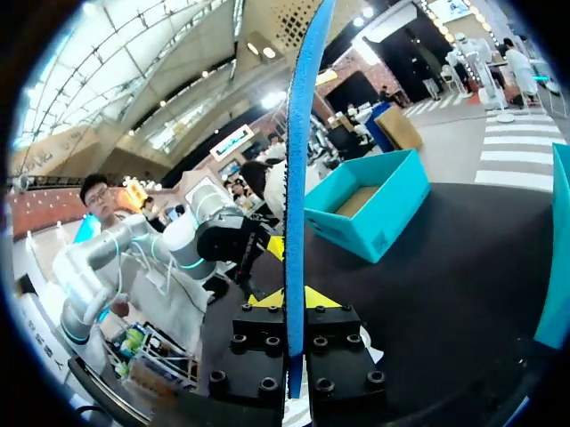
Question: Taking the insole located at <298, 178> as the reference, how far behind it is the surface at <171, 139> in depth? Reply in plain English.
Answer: Estimated 16.4 feet.

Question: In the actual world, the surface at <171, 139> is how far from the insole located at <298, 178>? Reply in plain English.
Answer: approx 23.7 feet

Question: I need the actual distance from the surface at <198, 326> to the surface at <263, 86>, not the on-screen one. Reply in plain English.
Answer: I get 22.7 feet.

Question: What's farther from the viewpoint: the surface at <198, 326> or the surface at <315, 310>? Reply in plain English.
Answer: The surface at <198, 326>, by depth.

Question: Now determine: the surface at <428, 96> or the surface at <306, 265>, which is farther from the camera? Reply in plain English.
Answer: The more distant is the surface at <428, 96>.

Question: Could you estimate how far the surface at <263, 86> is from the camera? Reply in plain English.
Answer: 17.3 feet from the camera.

